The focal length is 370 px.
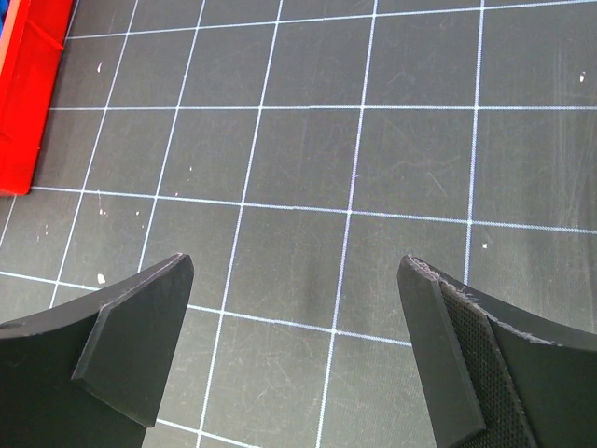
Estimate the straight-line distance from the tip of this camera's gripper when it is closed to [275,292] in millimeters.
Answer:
198

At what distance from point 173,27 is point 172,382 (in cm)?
41.2

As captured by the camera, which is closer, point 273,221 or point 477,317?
point 477,317

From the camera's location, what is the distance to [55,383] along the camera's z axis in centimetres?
6.7

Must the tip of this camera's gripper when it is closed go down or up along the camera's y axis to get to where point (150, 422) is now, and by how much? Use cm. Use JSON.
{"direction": "down", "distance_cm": 4.3}

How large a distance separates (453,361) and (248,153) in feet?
1.05

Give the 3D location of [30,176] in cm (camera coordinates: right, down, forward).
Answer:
(-33.4, -5.8, 44.8)

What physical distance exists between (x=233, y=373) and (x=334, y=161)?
0.725ft

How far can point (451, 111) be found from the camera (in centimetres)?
33.7

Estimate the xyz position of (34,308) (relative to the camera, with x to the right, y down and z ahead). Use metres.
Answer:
(-0.300, 0.096, 0.408)

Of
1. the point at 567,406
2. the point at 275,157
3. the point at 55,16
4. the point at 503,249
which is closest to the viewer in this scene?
the point at 567,406

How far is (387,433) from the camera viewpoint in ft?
0.95

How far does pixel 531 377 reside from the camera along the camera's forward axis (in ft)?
0.22

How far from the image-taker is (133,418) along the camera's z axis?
3.92 inches

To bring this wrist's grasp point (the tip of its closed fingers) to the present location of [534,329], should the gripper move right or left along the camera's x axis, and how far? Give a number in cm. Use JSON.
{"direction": "right", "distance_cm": 5.5}

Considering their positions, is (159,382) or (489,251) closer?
(159,382)

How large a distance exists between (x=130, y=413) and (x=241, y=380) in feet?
0.82

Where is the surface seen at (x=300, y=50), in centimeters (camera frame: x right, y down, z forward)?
(0.1, -18.8, 39.6)

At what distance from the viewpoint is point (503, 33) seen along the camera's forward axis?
342 mm

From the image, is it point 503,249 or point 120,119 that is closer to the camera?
point 503,249

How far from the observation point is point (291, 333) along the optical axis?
1.078ft

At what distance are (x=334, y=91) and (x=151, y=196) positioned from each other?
0.23 m

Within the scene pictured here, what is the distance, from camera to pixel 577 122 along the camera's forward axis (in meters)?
0.31

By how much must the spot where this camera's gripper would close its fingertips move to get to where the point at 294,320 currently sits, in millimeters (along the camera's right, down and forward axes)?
(-2, 70, 181)

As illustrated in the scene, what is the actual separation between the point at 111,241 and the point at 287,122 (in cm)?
23.3

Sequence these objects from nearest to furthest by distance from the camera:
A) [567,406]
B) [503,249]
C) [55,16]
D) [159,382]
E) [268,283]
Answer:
1. [567,406]
2. [159,382]
3. [503,249]
4. [268,283]
5. [55,16]

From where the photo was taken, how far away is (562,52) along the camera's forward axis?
1.062 feet
